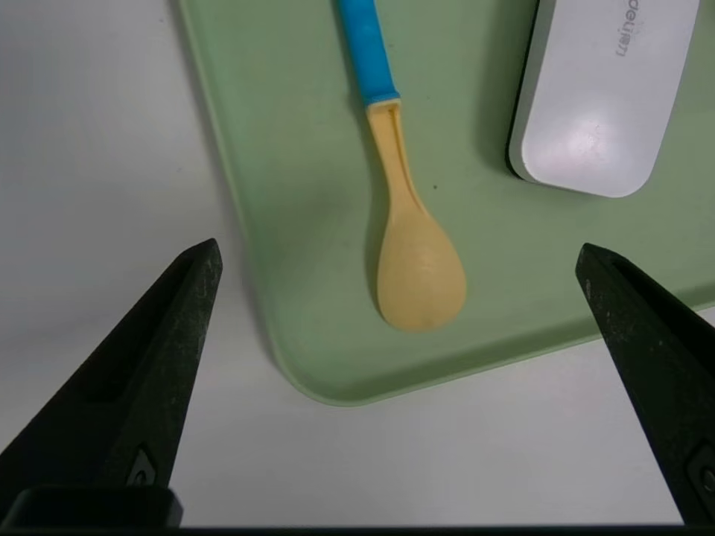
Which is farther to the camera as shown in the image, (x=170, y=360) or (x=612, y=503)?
(x=612, y=503)

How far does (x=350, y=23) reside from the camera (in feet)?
0.662

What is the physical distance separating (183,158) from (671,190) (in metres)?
0.232

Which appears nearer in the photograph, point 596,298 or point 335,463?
point 596,298

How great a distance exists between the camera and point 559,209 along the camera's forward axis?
22.9cm

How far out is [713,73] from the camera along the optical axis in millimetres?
230

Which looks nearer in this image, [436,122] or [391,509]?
[436,122]

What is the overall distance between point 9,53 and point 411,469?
0.257m

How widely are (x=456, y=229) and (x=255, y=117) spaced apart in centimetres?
10.3

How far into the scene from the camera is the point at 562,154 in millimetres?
198

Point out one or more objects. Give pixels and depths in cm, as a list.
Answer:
- blue handle [369, 55]: 20.3 cm

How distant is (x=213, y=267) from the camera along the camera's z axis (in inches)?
4.66

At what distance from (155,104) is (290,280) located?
0.311 ft

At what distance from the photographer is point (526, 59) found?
218 millimetres

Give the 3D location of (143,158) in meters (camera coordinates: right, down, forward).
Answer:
(-0.092, -0.047, 0.207)

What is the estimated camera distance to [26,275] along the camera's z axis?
206mm

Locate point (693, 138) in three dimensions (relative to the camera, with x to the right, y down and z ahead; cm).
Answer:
(16.5, -6.3, 23.3)

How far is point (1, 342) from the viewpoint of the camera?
0.208m
